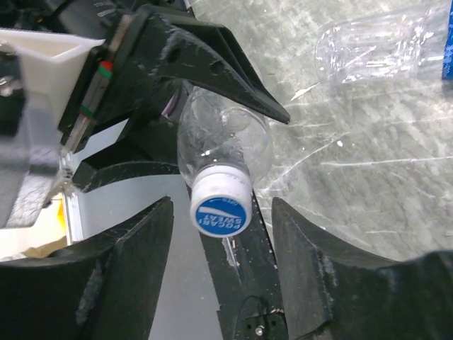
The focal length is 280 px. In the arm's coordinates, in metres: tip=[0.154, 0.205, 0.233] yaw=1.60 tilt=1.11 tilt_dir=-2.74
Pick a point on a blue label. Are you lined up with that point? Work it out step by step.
Blue label: pixel (221, 215)
Going straight down, the gripper lands at: (221, 203)
Error right in the image ≈ 0.011 m
Error up in the image ≈ -0.005 m
Image right, in the arm's axes = (cos(yaw), sin(yaw)) = (cos(1.60), sin(1.60)) = (-0.029, 1.000)
Image up, in the arm's axes = (-sin(yaw), cos(yaw)) = (-1.000, -0.029)
Move = error right × image right + error up × image up = 0.011 × (-0.029, 1.000) + (-0.005) × (-1.000, -0.029) = (0.005, 0.011) m
New position = tip + move = (0.154, 0.205) + (0.005, 0.011) = (0.159, 0.216) m
Distance to move = √(0.005² + 0.011²) = 0.012 m
Lined up (within 0.02 m)? 0.012 < 0.02, so yes
